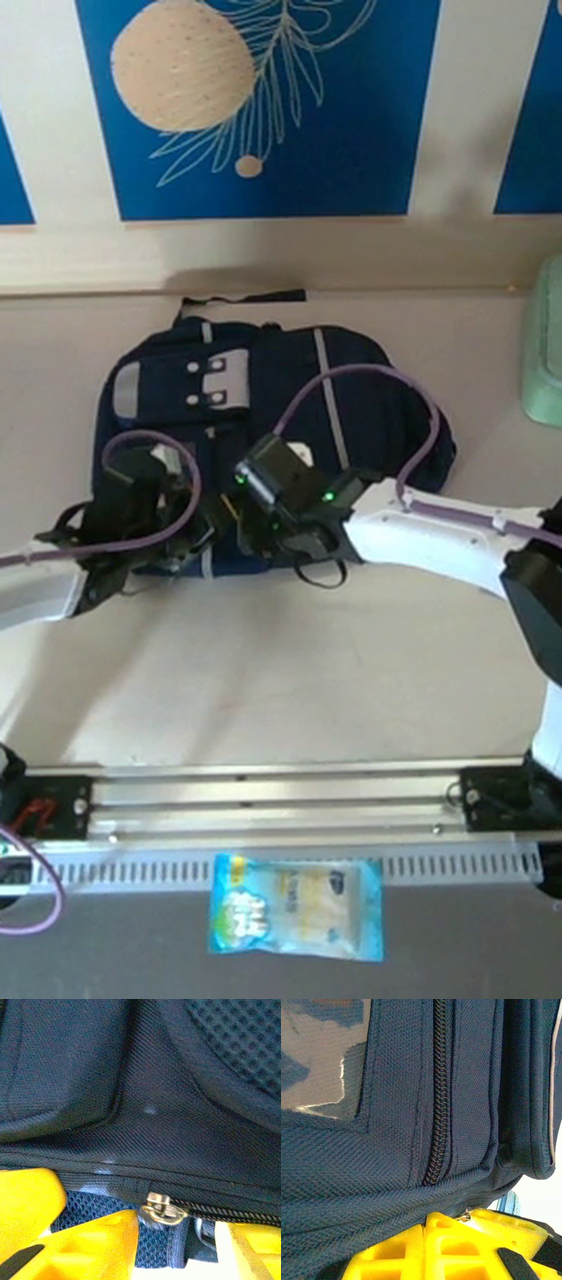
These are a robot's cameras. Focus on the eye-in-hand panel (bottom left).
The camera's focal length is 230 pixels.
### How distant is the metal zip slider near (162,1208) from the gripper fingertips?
The fingertips are 1.9 centimetres from the metal zip slider near (162,1208).

